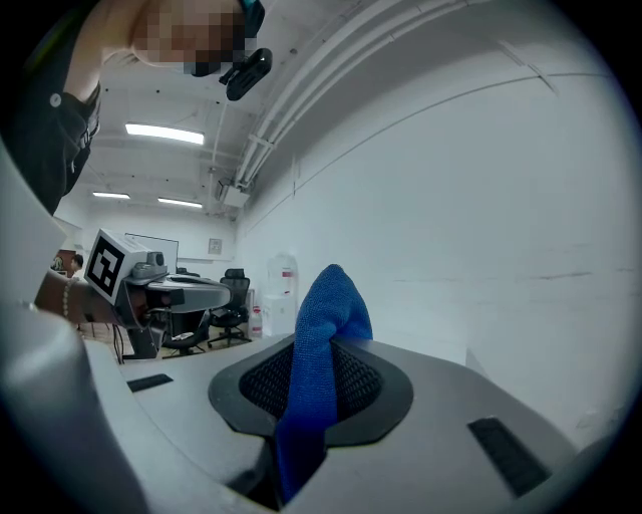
Q1. Which of the spot at pixel <232, 271> and the spot at pixel <190, 211> is the camera farther from?
A1. spot at pixel <190, 211>

Q2. camera distance: the spot at pixel <189, 234> less than the spot at pixel <250, 320>?
A2. no

Q3. Quick one: depth of the spot at pixel <219, 266> in feet? Just the number.
A3. 16.6

Q4. Where along the depth axis is the spot at pixel <284, 152>, counting from the camera in feet? Just the number.
A4. 7.8

Q5. How far is the spot at pixel <300, 216> from where the picture was taken in feet? Just the number.
A5. 5.6

Q6. The spot at pixel <190, 211> and the spot at pixel <219, 266>: distance in feet? Just the number.
A6. 7.5

Q7. Estimate how far the spot at pixel <189, 234> lies from the spot at pixel <284, 152> in the physical scene. In feet, please. Just the number.
A7. 14.9

